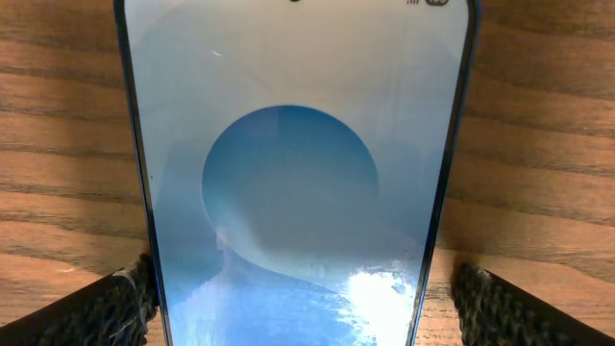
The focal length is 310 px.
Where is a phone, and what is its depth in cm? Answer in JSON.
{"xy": [295, 95], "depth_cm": 6.9}
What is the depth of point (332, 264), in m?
0.09
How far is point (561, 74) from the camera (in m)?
0.07
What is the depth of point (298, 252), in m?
0.08
